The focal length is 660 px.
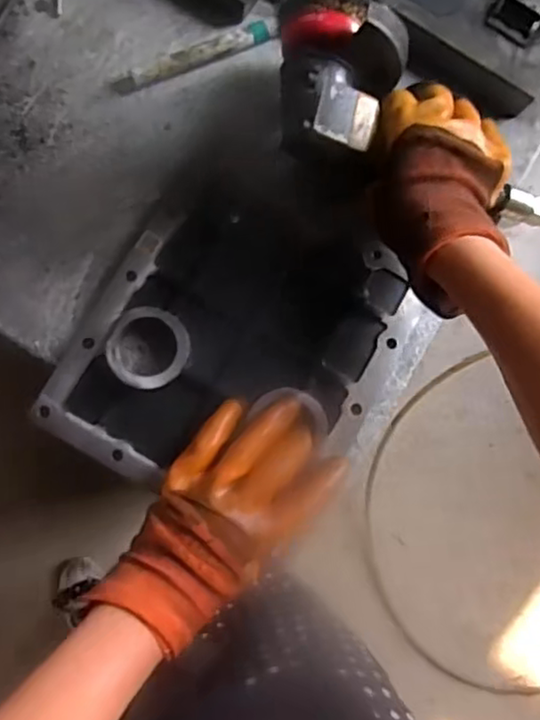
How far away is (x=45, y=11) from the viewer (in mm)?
503

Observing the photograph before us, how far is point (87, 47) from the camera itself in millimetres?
503

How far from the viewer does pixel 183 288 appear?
0.486 m

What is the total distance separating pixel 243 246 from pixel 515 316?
0.211m

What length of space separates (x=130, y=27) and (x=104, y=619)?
1.416 feet

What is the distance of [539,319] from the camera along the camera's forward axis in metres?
0.355

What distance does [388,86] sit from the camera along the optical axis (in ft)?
1.568

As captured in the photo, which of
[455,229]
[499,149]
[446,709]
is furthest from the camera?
[446,709]

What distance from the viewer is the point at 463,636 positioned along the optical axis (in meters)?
1.242

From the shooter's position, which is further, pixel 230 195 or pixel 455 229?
pixel 230 195

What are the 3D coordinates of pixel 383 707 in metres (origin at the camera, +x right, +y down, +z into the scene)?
(0.084, 0.256, 0.505)

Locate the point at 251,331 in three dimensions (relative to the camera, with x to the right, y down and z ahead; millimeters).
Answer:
(-14, -21, 488)

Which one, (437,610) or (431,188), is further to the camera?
(437,610)

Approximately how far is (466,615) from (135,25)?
1.134m

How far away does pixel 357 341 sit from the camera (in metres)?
0.496

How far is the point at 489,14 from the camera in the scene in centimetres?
49.5

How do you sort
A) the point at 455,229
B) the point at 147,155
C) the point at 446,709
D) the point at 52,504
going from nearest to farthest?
1. the point at 455,229
2. the point at 147,155
3. the point at 446,709
4. the point at 52,504

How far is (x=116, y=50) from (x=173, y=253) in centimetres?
17.2

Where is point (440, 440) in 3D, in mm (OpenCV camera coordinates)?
(315, 149, 1242)

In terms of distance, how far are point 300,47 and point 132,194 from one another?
163 mm

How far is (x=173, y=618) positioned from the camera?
39.8 cm

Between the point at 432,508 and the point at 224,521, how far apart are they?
90.6cm

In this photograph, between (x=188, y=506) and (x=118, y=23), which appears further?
(x=118, y=23)
